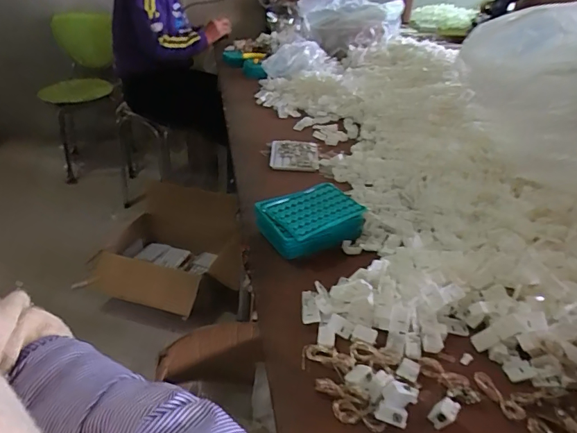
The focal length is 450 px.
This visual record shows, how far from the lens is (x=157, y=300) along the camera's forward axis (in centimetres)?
144.8

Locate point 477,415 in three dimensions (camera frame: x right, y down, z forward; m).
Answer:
(0.179, 0.189, 0.424)

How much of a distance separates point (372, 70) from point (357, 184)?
2.816 ft

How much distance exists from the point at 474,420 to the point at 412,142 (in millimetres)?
566

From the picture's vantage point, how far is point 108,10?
7.364ft

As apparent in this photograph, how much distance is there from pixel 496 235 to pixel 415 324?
203 mm

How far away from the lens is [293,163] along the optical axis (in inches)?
35.65

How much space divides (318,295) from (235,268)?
133.0cm

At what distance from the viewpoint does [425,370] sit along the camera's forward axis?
464mm

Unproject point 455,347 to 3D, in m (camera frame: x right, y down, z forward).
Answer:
(0.187, 0.147, 0.501)

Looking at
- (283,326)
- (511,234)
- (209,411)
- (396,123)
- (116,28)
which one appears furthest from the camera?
(116,28)

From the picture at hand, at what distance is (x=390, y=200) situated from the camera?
0.762 meters

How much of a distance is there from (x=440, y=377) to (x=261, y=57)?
133.3 centimetres

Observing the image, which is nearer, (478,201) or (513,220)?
(513,220)

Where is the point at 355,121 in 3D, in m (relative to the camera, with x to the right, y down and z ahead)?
(0.168, -0.240, 1.126)

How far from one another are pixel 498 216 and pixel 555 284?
161mm

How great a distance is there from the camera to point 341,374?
1.471 ft

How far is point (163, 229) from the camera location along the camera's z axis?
1.974 m

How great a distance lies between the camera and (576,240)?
56.8cm

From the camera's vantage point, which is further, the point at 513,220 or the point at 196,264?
the point at 196,264

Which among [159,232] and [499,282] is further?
[159,232]

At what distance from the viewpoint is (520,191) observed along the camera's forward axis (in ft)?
2.169

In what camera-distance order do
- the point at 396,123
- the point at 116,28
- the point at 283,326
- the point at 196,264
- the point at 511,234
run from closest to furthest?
the point at 283,326
the point at 511,234
the point at 396,123
the point at 196,264
the point at 116,28
